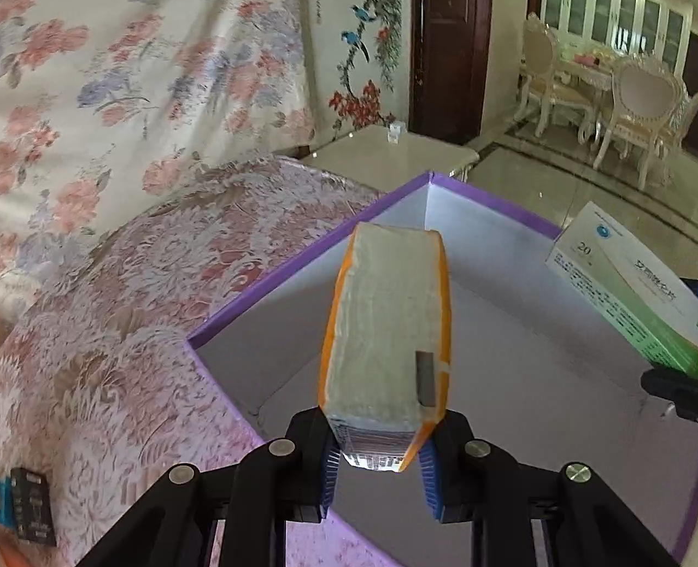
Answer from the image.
Q: Which one is more in the foreground, pixel column 544, row 136 or the orange-and-white box near column 388, row 323?
A: the orange-and-white box near column 388, row 323
Q: How far would I have to move to get from the purple-rimmed box near column 294, row 261 to the orange-and-white box near column 388, row 323 in a straight line?
A: approximately 15.3 cm
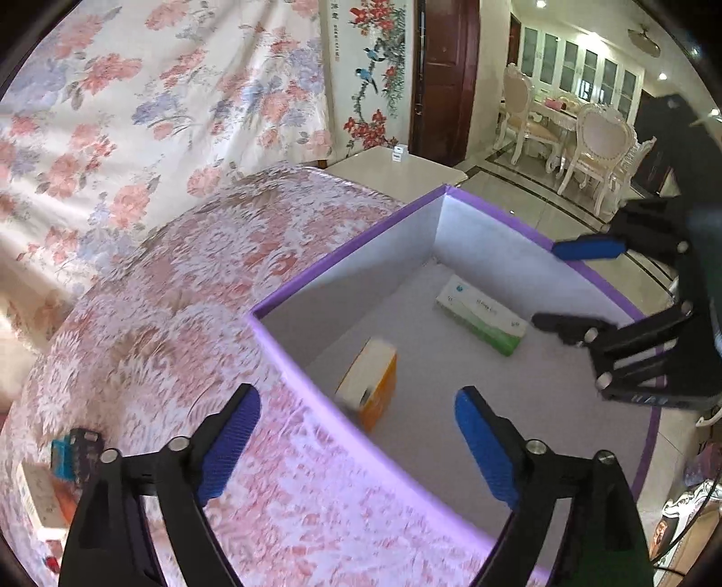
Q: Which one is more in the foreground, the floral cloth near column 181, row 294 or the green-and-white carton near column 480, row 316?
A: the green-and-white carton
Q: How far would I have to move to get from the floral cloth near column 181, row 294 to the green-and-white carton near column 480, row 316 in a straight line?
A: approximately 38.5 cm
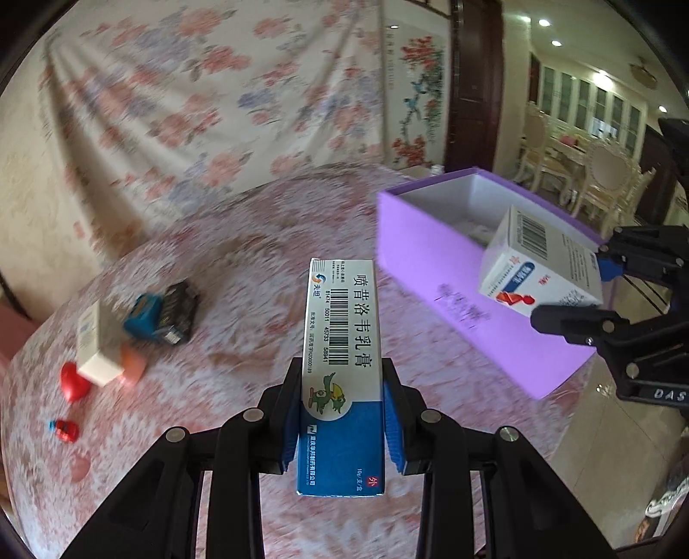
Q: Which one is more in the foreground, the pink floral tablecloth near column 241, row 267 or the container near column 452, row 280?
A: the container
Q: How far would I have to move to get from pixel column 200, row 219 to the black box near column 181, row 310 in a straight line?
A: approximately 32.9 cm
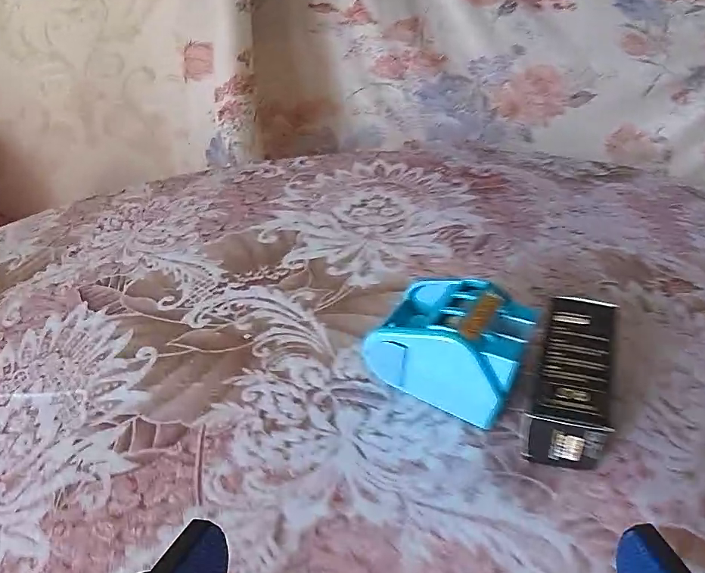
Q: Which one is more in the foreground, pixel column 217, row 250 or the black box near column 573, row 383?
A: the black box near column 573, row 383
Q: How far would I have to move to get from pixel column 217, row 250 to pixel column 415, row 442 in a straight line?
A: approximately 21.2 cm
